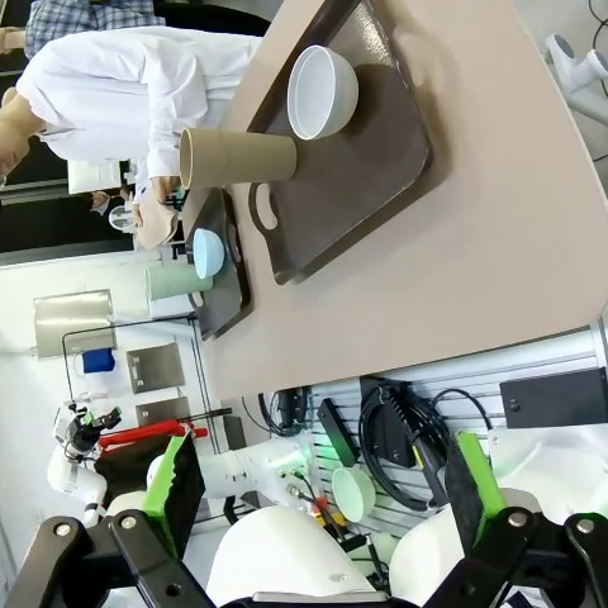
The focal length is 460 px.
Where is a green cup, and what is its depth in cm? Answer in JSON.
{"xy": [167, 279], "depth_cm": 105.8}
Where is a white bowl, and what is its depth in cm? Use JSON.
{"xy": [308, 100], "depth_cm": 53.2}
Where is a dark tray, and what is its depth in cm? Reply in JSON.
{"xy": [348, 184], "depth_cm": 54.8}
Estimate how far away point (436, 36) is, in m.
0.378
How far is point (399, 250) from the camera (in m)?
0.491
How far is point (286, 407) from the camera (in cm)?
112.2
